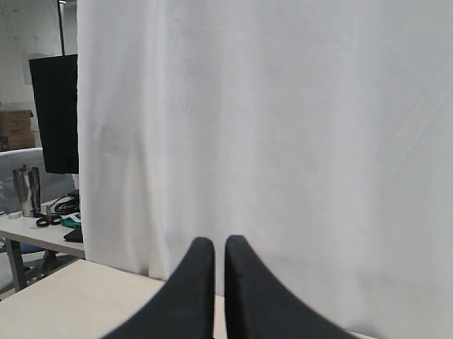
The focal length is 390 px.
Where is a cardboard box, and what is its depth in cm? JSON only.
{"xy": [16, 126], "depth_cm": 508.0}
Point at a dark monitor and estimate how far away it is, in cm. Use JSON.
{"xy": [55, 73], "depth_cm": 129.0}
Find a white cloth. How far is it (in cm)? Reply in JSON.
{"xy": [288, 124], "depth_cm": 70.7}
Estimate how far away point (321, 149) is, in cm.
68.7
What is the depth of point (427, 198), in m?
0.62
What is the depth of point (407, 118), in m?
0.61
